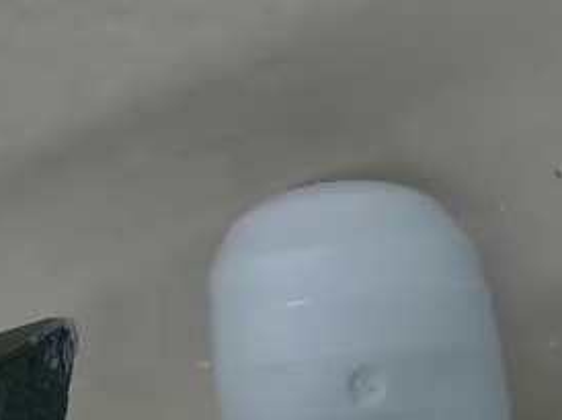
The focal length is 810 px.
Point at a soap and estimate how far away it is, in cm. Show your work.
Position in the image: (362, 392)
Endpoints: (222, 414), (506, 382)
Size in pixels = sqrt((506 - 222)^2 + (414 - 382)^2) = 286 px
Actual size ≈ 4.1 cm
Distance = focal length * actual size / size in pixels = 810 * 4.1 / 286 = 11.6 cm
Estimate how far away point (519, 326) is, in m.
0.120
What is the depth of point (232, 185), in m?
0.130
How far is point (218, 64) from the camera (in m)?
0.135
